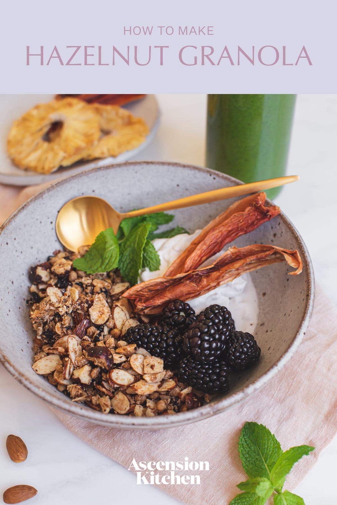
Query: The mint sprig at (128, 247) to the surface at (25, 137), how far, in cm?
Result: Approximately 15.5 centimeters.
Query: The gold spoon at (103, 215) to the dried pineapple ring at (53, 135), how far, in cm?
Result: Approximately 12.1 centimeters.
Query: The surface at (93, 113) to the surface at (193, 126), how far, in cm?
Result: Approximately 9.3 centimeters.
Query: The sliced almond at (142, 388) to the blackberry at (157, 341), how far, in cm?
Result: Approximately 2.8 centimeters.
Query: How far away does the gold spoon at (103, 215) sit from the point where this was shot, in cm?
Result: Approximately 44.9 centimeters.
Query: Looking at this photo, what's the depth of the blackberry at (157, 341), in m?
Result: Approximately 0.377 meters.
